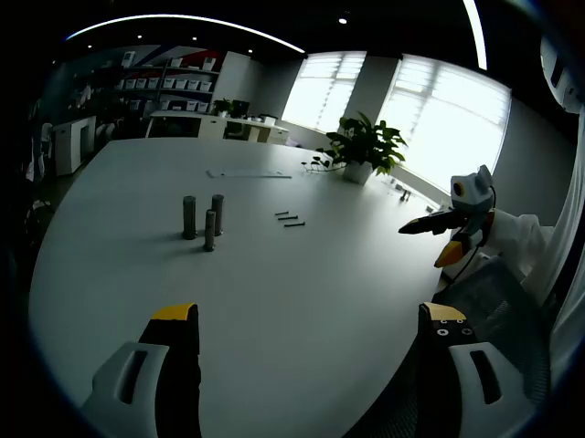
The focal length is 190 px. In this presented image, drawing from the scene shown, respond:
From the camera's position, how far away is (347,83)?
2.713 meters

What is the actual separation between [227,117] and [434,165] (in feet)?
11.202

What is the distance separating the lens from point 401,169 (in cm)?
228.8

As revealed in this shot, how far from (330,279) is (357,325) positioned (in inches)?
3.44

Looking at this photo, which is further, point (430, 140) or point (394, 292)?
point (430, 140)

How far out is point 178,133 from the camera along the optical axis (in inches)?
140.45

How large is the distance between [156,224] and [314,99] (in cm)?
393.4

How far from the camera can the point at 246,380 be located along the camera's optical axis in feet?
0.424

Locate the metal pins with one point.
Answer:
(209,233)

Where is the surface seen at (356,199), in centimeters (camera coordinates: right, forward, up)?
(19.0, 70.1, 8.6)

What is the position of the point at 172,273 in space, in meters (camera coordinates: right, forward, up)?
(-0.170, 0.199, -0.065)

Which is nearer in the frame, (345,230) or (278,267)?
(278,267)

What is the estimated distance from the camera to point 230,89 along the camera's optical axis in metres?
4.124

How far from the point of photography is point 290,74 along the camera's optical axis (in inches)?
144.69

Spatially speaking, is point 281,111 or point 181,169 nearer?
point 181,169

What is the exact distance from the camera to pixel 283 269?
0.922 feet

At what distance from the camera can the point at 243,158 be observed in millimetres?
725

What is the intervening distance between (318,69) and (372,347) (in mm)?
4445
